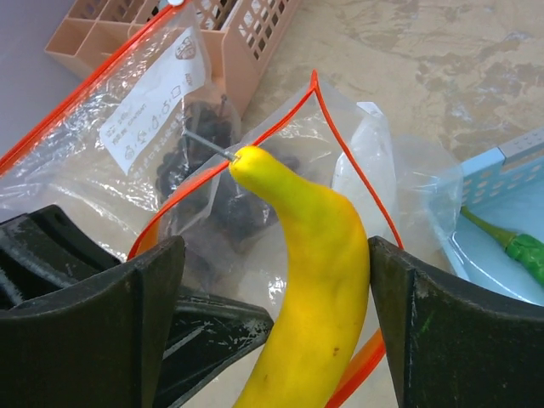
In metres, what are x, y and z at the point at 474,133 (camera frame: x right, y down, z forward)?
(0.193, -0.073, 0.323)

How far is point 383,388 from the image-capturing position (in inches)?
11.09

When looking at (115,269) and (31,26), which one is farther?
(31,26)

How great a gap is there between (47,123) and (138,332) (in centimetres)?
28.9

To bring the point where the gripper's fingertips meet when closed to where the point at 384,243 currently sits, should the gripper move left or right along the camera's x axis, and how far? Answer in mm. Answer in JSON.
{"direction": "right", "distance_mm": 44}

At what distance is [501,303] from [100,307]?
3.69 inches

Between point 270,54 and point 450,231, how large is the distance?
335 millimetres

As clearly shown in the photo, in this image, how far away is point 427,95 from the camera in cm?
35.3

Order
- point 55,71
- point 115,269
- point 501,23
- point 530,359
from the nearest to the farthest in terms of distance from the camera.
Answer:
point 530,359 → point 115,269 → point 501,23 → point 55,71

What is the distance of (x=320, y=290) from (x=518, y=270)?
0.234m

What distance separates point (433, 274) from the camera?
0.098m

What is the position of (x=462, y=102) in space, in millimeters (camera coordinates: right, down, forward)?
(189, -108, 337)

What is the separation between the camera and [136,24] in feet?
1.411

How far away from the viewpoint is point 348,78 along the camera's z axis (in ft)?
1.297

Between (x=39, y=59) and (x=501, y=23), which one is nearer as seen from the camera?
(x=501, y=23)

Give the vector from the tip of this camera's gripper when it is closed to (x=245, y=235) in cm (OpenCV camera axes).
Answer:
(-2.9, 0.9, 16.5)

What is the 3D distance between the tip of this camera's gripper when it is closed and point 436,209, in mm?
150

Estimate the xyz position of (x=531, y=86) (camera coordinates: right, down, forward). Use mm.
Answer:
(246, -118, 319)

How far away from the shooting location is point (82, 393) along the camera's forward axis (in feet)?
0.248

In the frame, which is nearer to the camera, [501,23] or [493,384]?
[493,384]

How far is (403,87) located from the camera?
1.201 ft

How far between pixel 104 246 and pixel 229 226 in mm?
110

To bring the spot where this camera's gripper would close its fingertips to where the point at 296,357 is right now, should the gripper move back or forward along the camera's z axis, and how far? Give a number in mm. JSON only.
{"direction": "back", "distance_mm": 23}

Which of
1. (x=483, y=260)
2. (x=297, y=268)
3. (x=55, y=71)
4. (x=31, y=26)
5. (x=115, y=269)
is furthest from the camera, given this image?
(x=55, y=71)

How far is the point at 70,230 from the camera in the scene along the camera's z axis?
146mm

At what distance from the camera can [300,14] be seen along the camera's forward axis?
1.499 ft
